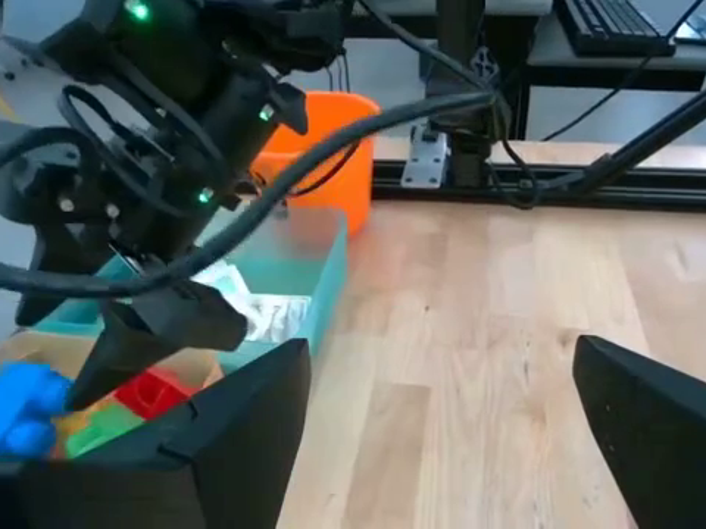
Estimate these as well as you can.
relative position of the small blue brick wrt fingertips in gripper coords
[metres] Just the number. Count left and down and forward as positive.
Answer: (0.279, 0.156, 0.169)
